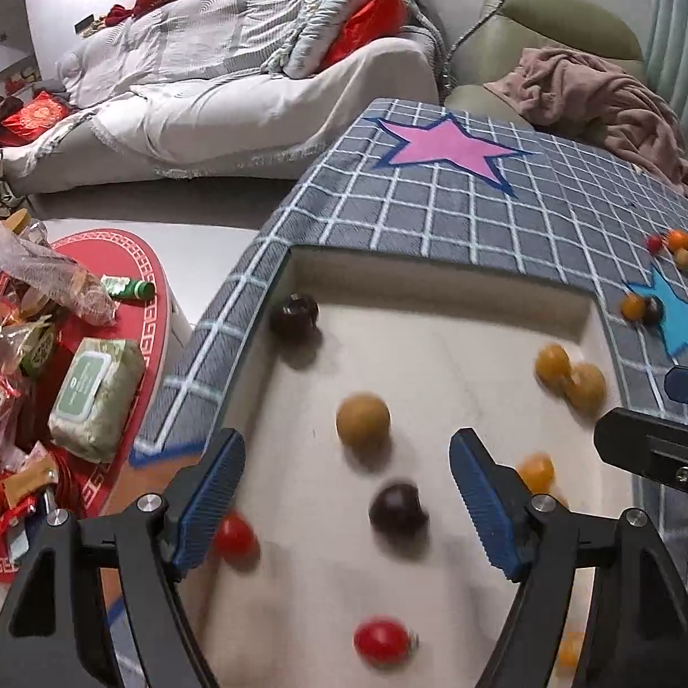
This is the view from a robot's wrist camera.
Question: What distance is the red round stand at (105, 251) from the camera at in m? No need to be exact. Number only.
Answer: 0.58

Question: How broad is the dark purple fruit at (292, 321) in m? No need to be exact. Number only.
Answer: 0.03

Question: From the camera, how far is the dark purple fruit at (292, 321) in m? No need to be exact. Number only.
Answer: 0.19

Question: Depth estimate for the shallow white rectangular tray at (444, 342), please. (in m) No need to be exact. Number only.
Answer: 0.21

